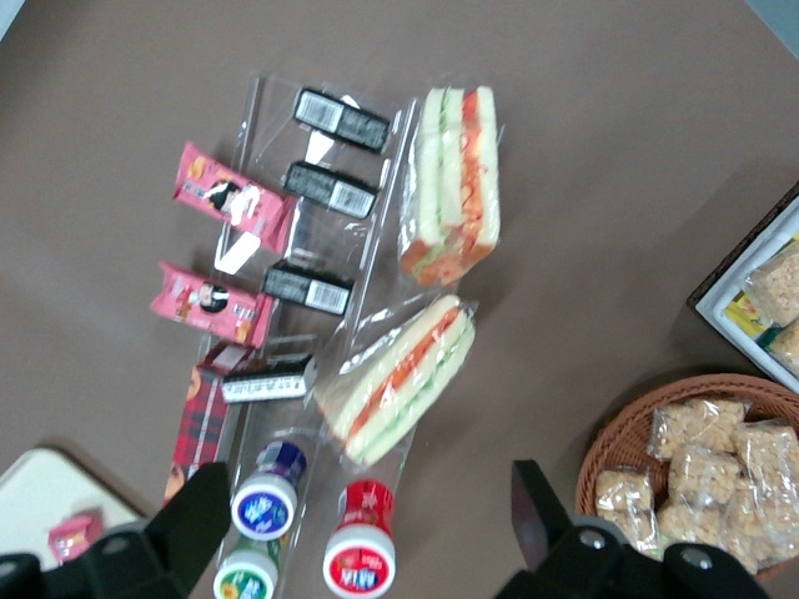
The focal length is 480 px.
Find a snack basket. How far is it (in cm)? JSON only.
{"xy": [622, 442], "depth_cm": 55.4}
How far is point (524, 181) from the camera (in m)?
0.52
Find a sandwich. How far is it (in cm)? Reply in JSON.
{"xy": [376, 402], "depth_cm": 32.6}
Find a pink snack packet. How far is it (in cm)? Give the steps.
Location: (212, 306)
Edges: (162, 289), (268, 324)
Span in pixels = sqrt((268 - 162)^2 + (324 - 289)^2) = 112 px
Real span: about 11.0 cm
Depth = focal length * real span / span in pixels = 480 * 11.0 / 112 = 47.1 cm
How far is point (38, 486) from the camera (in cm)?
60.2
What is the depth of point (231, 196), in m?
0.46
